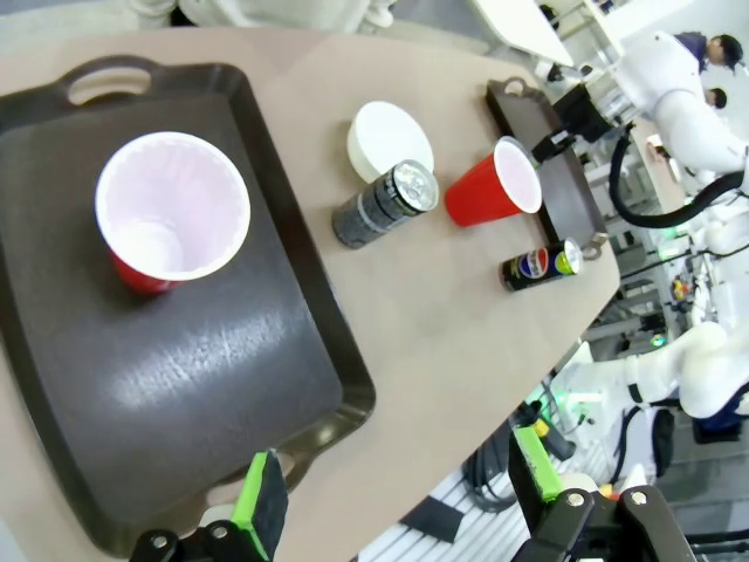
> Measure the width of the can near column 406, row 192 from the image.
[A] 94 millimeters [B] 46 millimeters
[B] 46 millimeters
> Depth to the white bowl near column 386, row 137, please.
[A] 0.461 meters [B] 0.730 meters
[A] 0.461 meters
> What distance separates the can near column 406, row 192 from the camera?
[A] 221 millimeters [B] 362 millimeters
[B] 362 millimeters
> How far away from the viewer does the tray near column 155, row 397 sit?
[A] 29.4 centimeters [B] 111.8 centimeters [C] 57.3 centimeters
[A] 29.4 centimeters
